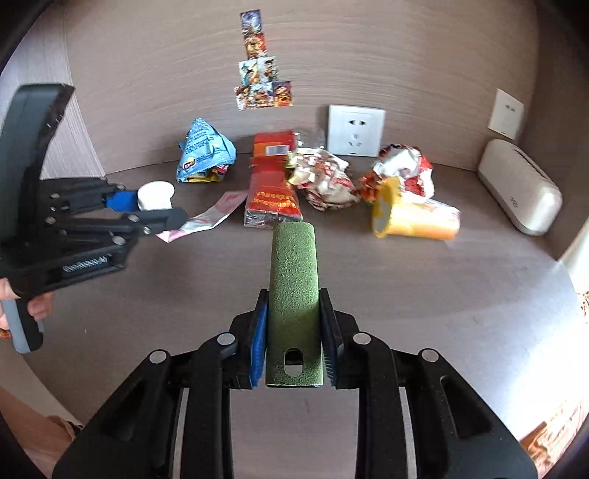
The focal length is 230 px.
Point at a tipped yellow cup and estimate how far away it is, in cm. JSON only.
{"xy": [412, 214], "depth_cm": 19.4}
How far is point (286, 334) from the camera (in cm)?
9.4
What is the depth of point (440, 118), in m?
0.27
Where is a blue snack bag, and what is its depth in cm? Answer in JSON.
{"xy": [204, 151], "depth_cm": 26.9}
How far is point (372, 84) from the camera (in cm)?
25.3
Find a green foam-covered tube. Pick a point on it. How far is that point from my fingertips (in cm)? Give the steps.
Where the fingertips would meet: pixel (295, 304), depth ~ 12.9 cm
Green foam-covered tube: pixel (293, 280), depth ~ 11.0 cm
Forward = object depth - fingertip depth = 11.0 - 12.9 = -1.9 cm
Right of the fingertips ~ -0.1 cm
Down from the fingertips ~ -1.8 cm
Total distance = sqrt(forward**2 + right**2 + down**2) = sqrt((-1.9)**2 + (-0.1)**2 + (-1.8)**2) = 2.6 cm
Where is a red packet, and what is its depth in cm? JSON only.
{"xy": [272, 188], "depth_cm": 22.9}
